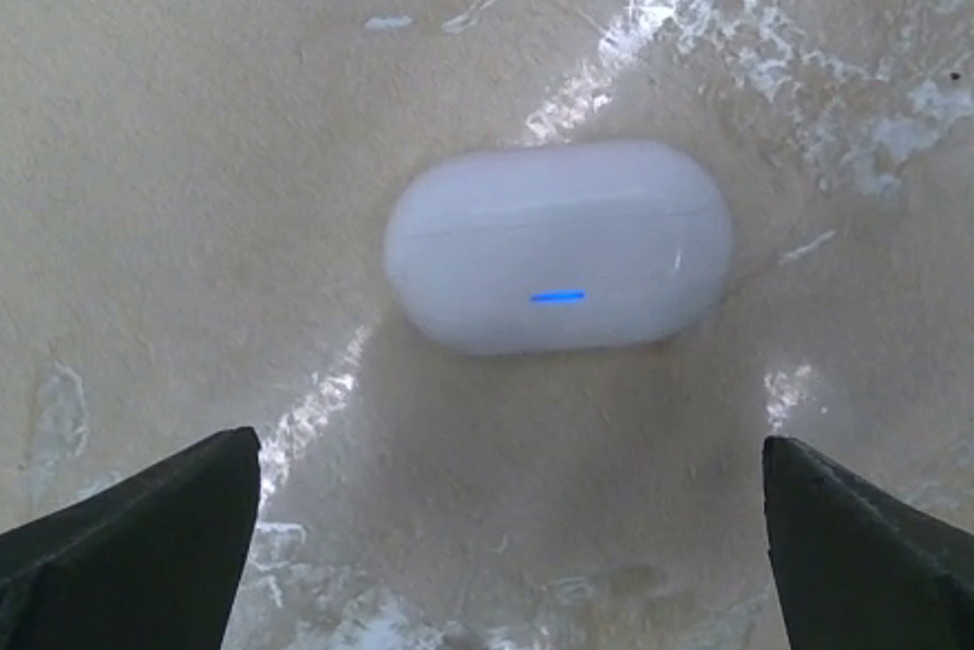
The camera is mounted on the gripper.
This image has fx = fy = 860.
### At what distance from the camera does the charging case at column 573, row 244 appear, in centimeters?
The depth is 15.8 centimeters.

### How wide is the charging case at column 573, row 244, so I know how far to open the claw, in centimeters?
I'd say 3.8 centimeters.

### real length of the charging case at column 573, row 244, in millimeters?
Roughly 66 millimeters at its longest.

